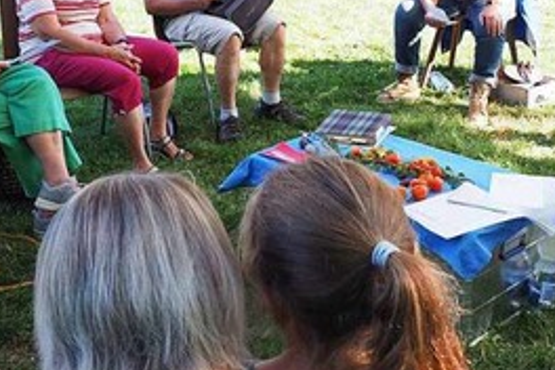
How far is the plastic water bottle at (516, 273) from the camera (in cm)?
348.8
